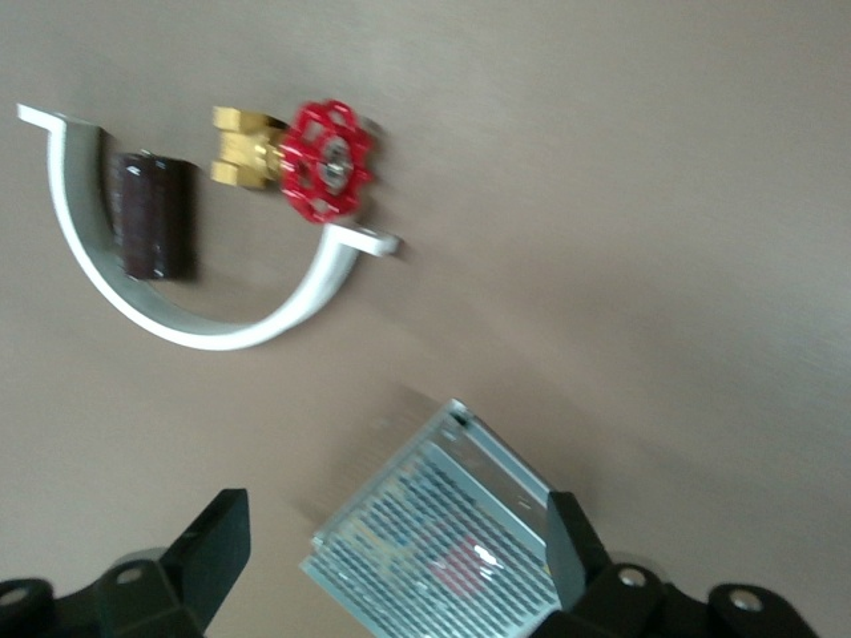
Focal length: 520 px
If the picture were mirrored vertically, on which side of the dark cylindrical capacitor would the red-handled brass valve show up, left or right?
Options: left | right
right
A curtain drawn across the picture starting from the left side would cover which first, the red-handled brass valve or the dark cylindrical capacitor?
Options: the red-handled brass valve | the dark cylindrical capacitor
the dark cylindrical capacitor
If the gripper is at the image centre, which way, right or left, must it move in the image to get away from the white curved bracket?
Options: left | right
right
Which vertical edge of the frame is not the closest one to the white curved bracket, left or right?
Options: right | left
right
